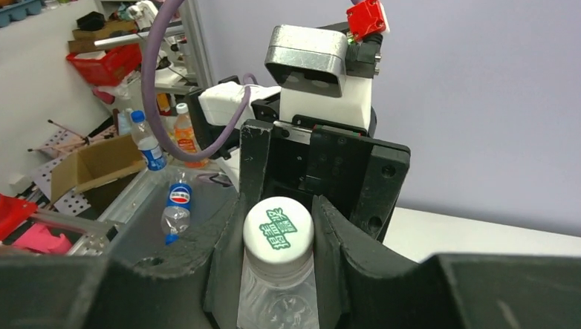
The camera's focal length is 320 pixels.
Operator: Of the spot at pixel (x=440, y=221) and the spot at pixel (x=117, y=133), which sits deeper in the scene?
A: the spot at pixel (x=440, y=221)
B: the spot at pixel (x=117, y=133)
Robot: B
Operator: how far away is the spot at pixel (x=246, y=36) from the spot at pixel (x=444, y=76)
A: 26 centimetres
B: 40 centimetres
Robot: B
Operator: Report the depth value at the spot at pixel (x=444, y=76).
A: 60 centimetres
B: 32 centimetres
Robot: A
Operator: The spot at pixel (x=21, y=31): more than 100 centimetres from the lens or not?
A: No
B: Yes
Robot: B
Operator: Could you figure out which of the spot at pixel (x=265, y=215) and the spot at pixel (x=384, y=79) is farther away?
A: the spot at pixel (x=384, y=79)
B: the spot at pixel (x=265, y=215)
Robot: A
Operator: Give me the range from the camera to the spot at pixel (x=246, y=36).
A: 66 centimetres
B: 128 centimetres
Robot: A
